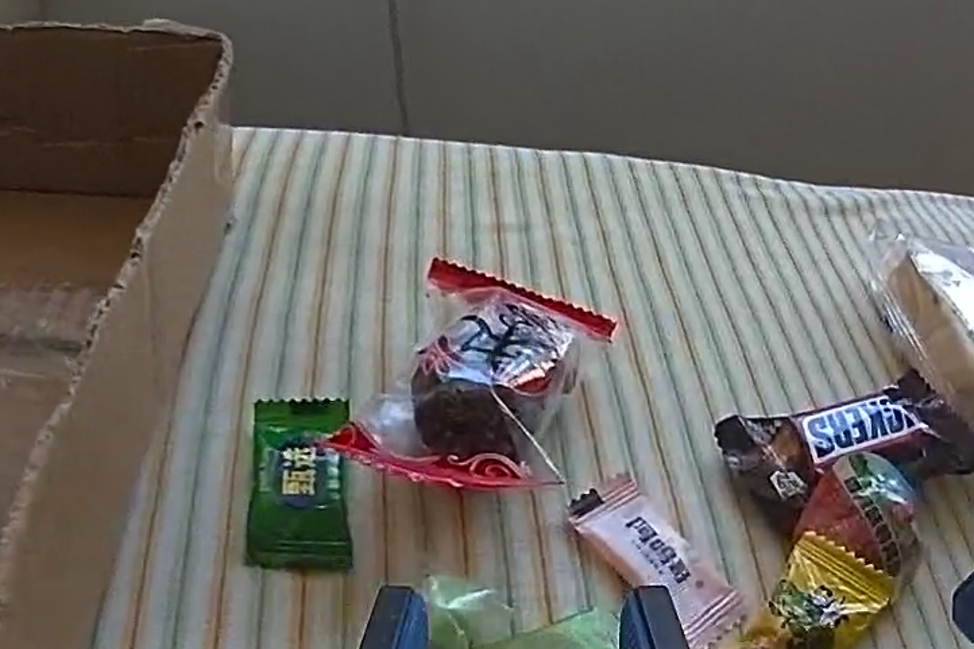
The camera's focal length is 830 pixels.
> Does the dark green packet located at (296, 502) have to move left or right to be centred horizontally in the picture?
right
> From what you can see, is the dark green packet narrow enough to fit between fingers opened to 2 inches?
yes
